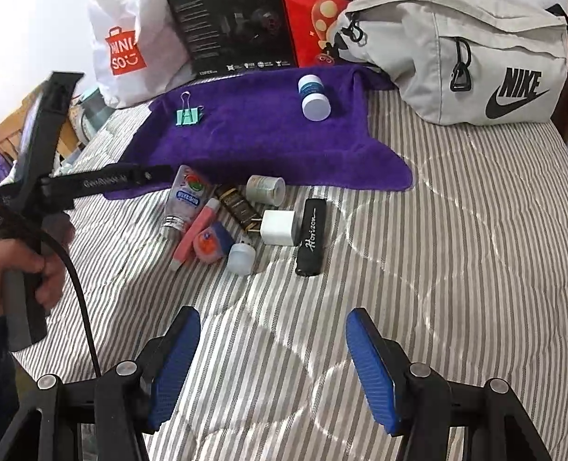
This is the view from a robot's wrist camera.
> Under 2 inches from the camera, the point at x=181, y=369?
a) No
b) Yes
a
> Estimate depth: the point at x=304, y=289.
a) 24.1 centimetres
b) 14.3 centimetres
a
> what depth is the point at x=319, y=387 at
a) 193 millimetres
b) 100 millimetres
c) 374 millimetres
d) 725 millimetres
a
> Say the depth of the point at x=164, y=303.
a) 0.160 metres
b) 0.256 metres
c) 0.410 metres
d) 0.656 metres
b
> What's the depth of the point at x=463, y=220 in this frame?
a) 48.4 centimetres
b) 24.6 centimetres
b
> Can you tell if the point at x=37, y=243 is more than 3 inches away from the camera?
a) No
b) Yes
b
